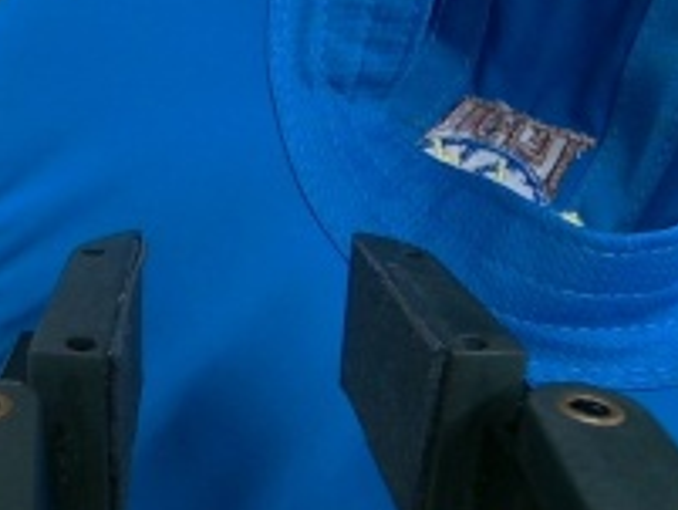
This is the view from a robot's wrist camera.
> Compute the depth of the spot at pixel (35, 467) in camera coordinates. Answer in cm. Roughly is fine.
6 centimetres
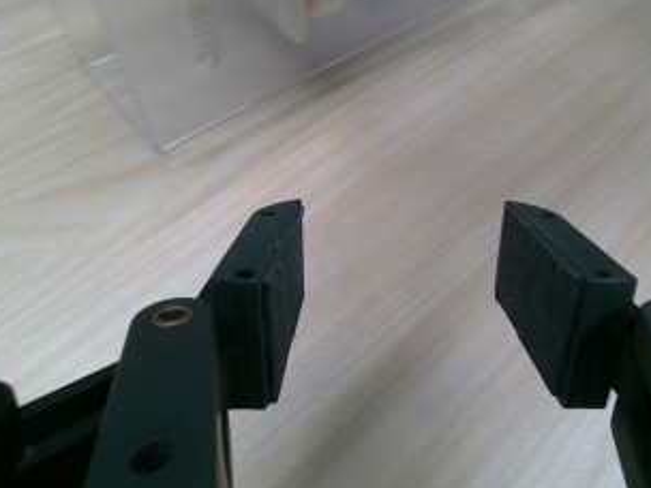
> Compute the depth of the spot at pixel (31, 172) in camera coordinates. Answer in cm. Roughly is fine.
18 centimetres
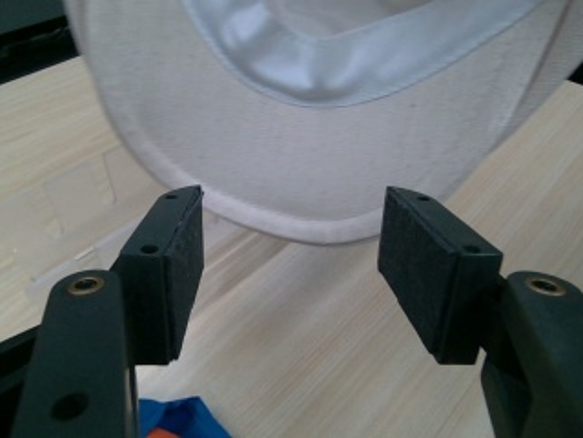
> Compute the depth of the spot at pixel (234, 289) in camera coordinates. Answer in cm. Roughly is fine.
26 centimetres
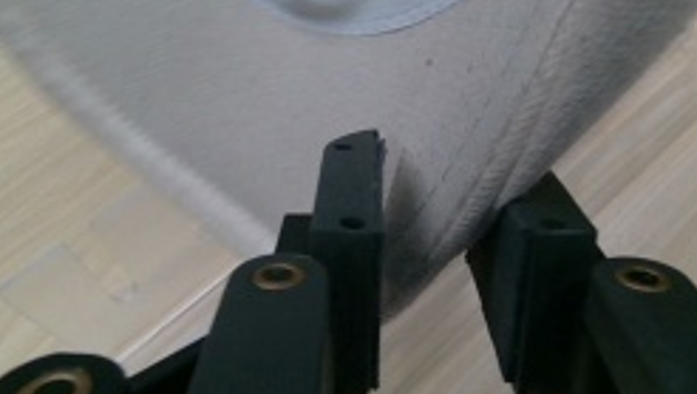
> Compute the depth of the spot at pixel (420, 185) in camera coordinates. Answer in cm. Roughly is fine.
11 centimetres
